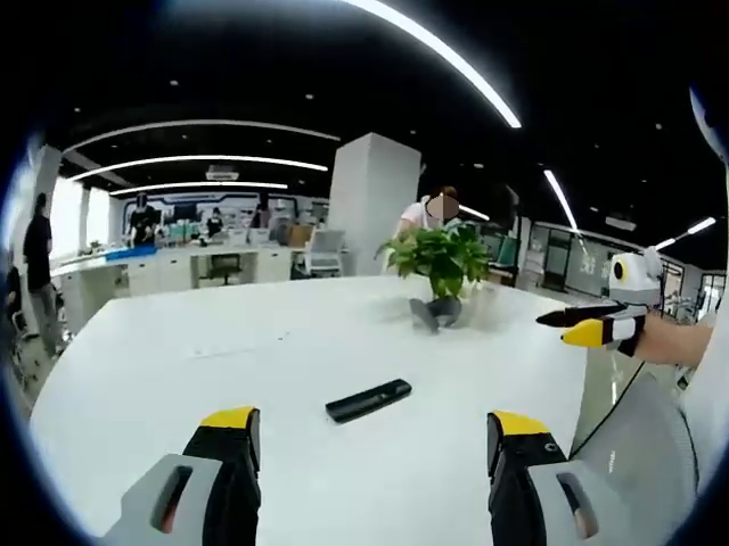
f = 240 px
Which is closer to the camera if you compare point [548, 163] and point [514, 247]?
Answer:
Point [514, 247]
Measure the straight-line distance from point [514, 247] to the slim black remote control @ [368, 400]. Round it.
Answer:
Approximately 192 centimetres
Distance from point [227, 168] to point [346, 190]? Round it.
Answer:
Approximately 277 centimetres
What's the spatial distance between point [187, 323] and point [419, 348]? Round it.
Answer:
Approximately 63 centimetres
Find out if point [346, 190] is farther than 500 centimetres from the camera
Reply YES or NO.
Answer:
NO
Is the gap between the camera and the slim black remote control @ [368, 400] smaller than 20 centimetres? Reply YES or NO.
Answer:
NO
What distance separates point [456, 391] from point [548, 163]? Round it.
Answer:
Approximately 375 centimetres
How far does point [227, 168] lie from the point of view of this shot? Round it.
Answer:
Approximately 353 centimetres
